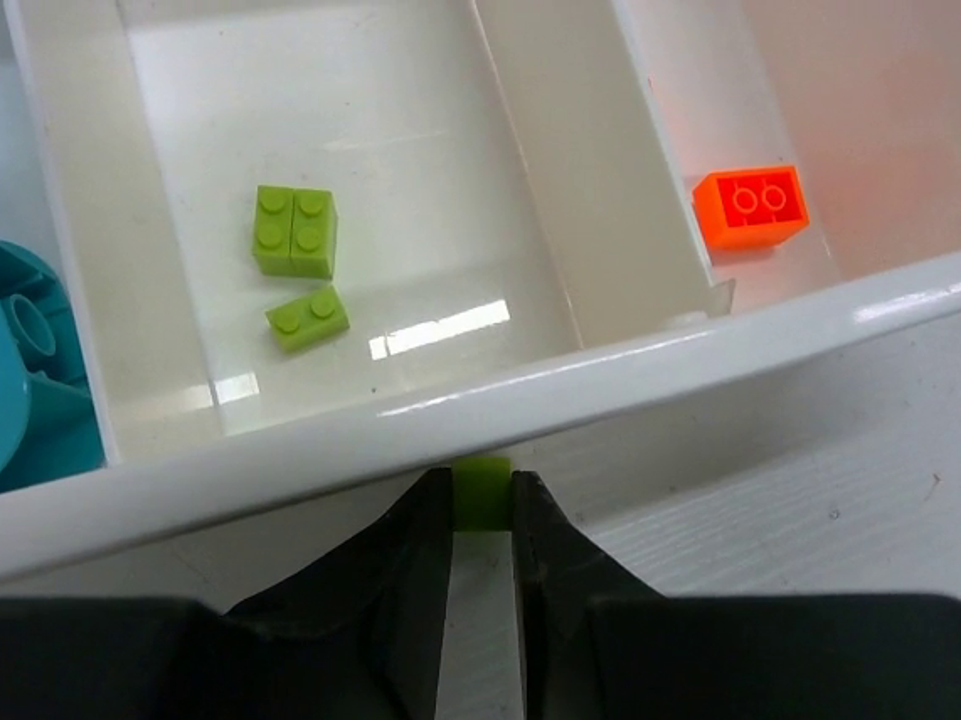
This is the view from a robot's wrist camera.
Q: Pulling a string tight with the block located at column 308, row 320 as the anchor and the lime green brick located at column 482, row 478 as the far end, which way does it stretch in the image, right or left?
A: right
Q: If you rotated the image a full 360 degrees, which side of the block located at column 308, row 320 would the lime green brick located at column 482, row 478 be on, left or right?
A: right
